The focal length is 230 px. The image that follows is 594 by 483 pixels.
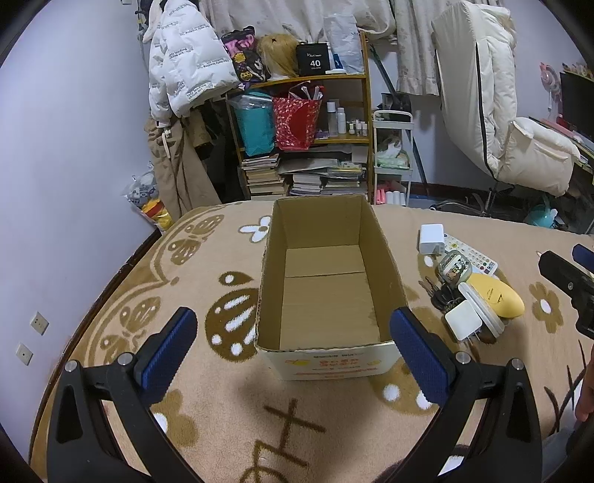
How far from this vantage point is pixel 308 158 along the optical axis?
115.7cm

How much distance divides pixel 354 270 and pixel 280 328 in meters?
0.15

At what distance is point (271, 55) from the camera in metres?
0.82

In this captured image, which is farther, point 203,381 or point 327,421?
point 203,381

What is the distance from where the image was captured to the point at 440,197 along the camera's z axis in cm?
126.2

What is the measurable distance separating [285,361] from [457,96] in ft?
3.46

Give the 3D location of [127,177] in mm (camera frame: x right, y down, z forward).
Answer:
(-924, -363, 998)

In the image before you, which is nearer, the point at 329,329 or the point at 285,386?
the point at 285,386

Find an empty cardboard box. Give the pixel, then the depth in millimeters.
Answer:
(323,290), 349 millimeters

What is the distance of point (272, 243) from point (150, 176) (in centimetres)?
113.9

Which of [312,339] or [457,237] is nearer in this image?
[312,339]

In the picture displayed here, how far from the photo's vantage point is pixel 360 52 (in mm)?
713

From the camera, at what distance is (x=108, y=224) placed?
0.92m

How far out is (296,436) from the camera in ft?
0.63

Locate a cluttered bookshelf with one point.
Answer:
(308, 149)

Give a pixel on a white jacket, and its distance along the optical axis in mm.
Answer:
[186,63], 582 mm

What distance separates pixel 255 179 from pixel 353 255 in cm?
92.0

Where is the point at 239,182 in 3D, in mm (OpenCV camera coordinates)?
(-304, -338, 1244)

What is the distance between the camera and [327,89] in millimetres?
1005

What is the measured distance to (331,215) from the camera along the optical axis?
37.1 centimetres
